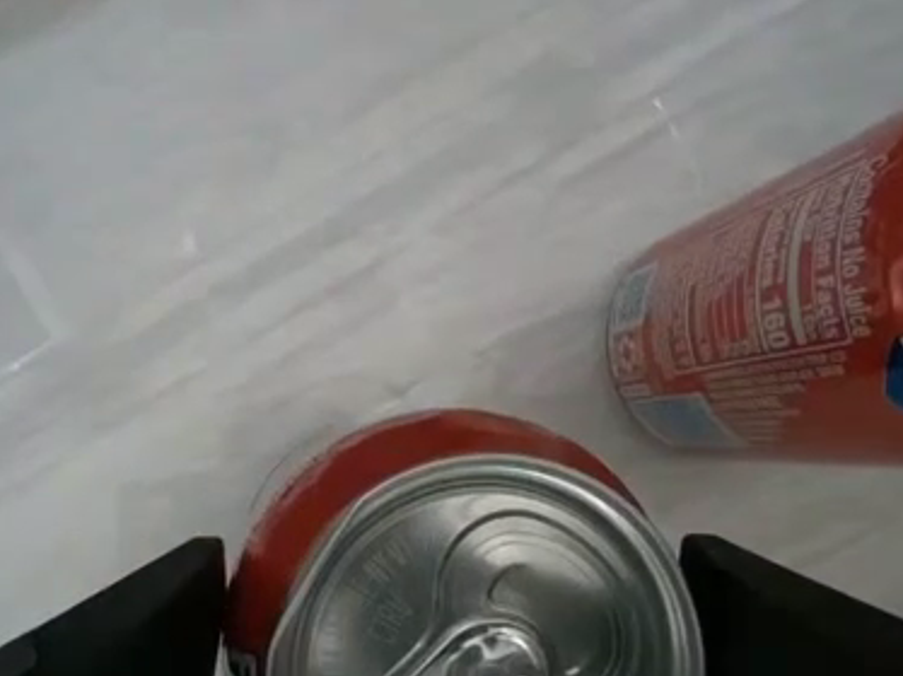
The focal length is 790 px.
Prompt: Tell me the sideways distance I'd have to cover to line up with the upright can near (x=464, y=655). Measure in millimeters.
Response: 1 mm to the right.

